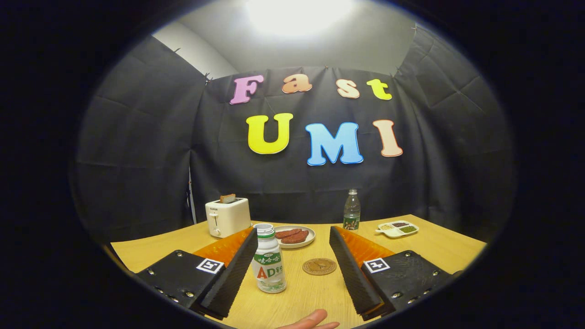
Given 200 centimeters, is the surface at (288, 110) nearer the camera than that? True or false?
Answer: True
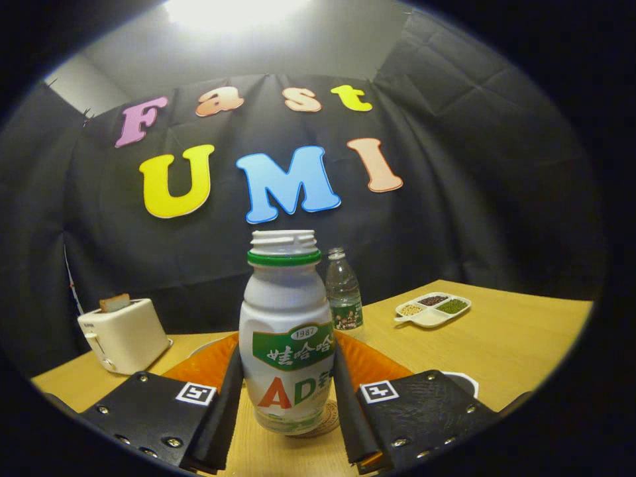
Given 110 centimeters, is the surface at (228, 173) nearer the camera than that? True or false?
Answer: True
